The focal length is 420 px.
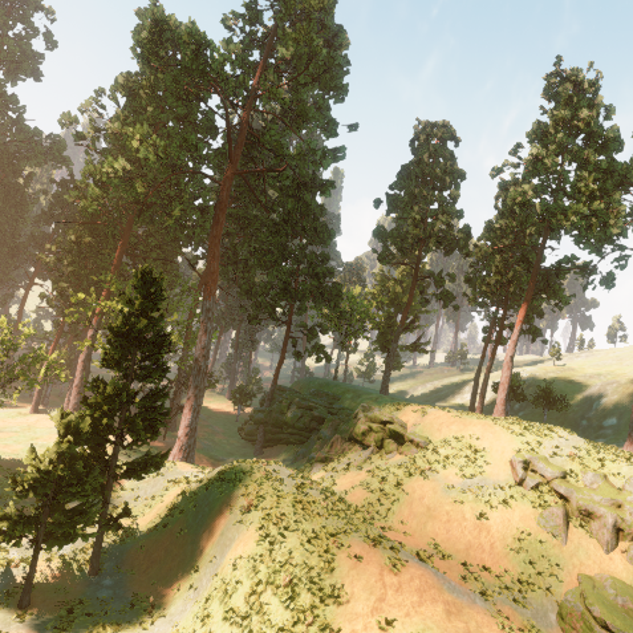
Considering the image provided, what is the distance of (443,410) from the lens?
32.8 metres

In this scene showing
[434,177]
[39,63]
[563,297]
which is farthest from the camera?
[39,63]

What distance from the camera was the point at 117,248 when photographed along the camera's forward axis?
5042 cm

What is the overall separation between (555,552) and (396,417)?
14327 mm

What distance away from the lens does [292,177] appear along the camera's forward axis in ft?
139

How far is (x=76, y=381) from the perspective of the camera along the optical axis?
1754 inches

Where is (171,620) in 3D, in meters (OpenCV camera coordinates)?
(-6.49, 13.89, 20.25)

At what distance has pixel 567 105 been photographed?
32.2 m

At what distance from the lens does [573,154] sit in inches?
1273

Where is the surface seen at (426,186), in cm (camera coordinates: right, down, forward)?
(1267, -1479, 4709)

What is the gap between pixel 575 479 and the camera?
2450 centimetres

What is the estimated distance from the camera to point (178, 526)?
25.3 meters

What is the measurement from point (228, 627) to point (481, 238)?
124ft

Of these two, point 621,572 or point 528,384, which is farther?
point 528,384

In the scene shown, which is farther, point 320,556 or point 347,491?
point 347,491

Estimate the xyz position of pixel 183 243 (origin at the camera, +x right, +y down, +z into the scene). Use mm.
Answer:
(-15544, -8762, 52326)

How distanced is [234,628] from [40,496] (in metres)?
10.4

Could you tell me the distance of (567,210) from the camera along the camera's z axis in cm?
3139

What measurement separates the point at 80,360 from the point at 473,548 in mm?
39753

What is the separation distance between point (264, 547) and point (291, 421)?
70.9ft

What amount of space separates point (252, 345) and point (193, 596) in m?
47.8

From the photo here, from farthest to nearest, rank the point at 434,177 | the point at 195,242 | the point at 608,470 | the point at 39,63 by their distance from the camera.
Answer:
the point at 39,63, the point at 195,242, the point at 434,177, the point at 608,470

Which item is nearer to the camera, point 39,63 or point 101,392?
point 101,392
